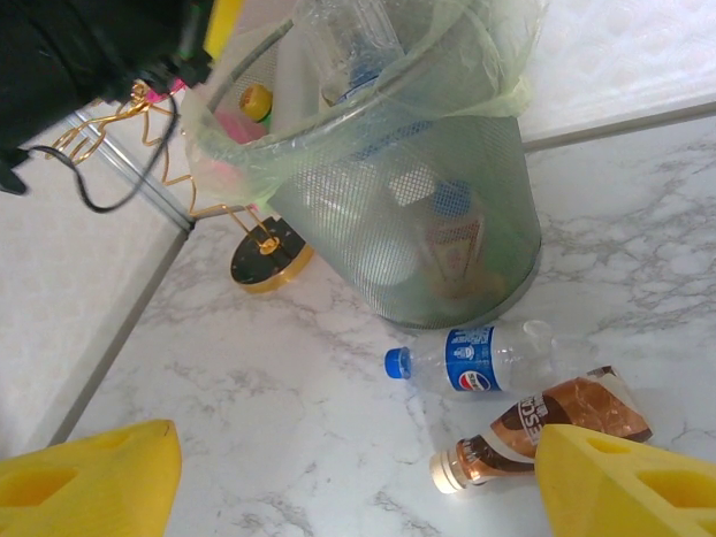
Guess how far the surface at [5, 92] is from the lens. About 7.0 inches.
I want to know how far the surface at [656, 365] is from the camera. About 14.4 inches.
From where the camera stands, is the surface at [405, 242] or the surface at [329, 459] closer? The surface at [405, 242].
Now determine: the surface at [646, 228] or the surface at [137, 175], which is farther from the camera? The surface at [137, 175].
